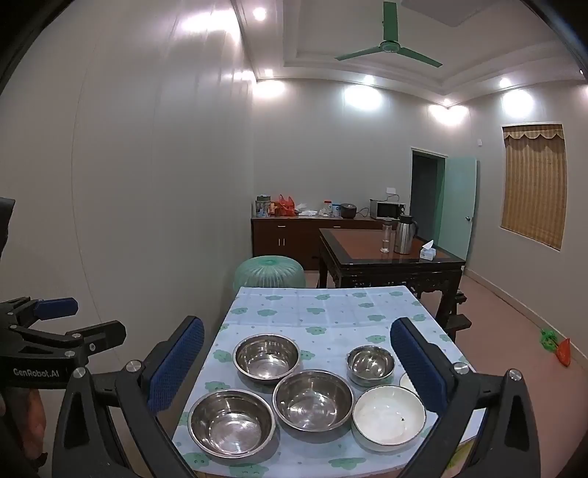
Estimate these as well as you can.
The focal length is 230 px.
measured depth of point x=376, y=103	2.94 m
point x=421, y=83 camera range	2.34 m
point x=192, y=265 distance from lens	1.10 m
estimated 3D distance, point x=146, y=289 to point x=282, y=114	3.22 m
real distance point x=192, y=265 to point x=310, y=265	2.28 m
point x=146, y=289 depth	0.67 m
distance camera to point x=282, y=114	2.97 m
